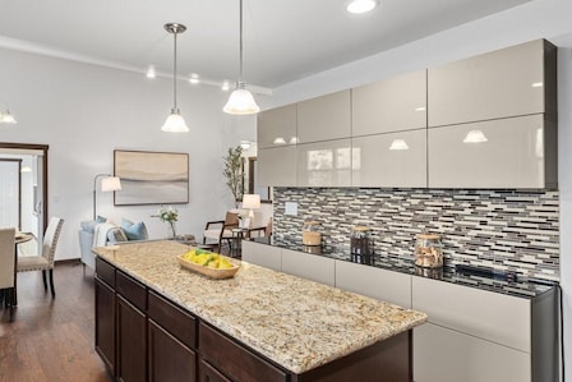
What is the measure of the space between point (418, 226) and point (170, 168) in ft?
18.6

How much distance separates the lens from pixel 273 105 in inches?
172

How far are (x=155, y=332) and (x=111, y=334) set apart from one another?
2.64ft

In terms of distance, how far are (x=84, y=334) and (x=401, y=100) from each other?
335 centimetres

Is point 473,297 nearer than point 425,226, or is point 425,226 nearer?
point 473,297

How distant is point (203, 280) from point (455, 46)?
2.26 meters

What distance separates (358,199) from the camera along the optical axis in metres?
3.45

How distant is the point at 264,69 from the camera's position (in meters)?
3.57

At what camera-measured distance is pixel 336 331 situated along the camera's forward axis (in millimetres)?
1440

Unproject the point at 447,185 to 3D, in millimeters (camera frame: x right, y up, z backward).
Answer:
(985, 33, -2576)

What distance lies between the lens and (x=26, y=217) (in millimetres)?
7562

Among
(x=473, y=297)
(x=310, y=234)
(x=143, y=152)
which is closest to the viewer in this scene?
(x=473, y=297)

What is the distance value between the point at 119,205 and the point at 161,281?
216 inches

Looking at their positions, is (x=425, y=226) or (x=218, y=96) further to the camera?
(x=218, y=96)

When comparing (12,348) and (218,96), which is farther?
(218,96)

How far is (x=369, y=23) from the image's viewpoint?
8.72ft

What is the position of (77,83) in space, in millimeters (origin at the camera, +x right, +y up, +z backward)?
(-3613, 1855, -6445)

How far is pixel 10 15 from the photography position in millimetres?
2272

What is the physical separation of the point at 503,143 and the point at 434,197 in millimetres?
675

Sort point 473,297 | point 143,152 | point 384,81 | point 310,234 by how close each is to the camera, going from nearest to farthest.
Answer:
point 473,297 < point 384,81 < point 310,234 < point 143,152

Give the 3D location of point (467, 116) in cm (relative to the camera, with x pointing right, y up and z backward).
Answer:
(106, 44, -248)

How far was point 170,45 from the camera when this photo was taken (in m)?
2.89

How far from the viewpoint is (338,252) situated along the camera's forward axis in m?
3.42
